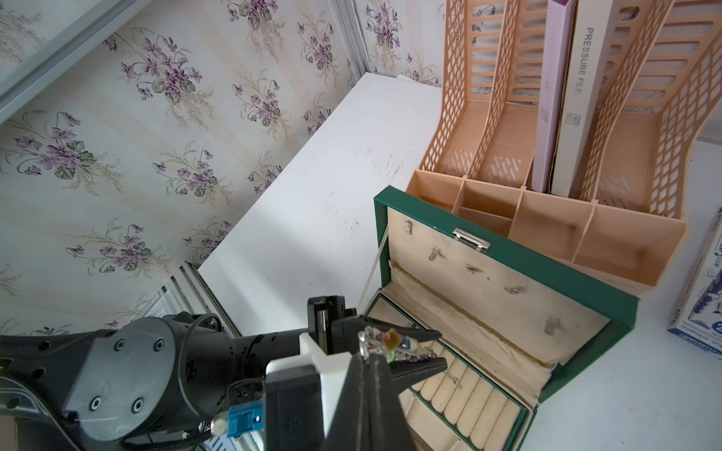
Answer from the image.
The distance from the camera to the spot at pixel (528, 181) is 373 millimeters.
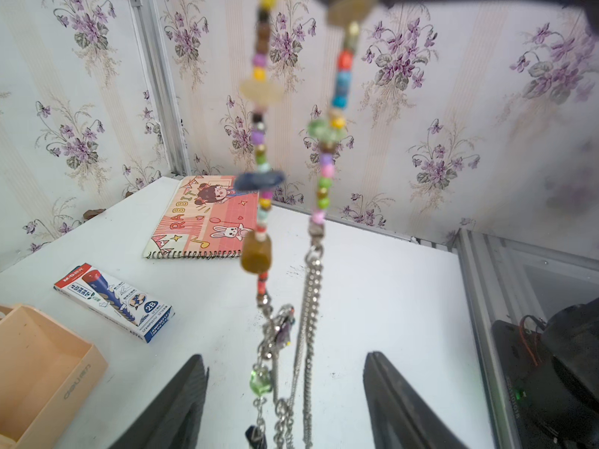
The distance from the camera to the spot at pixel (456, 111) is 459 millimeters.
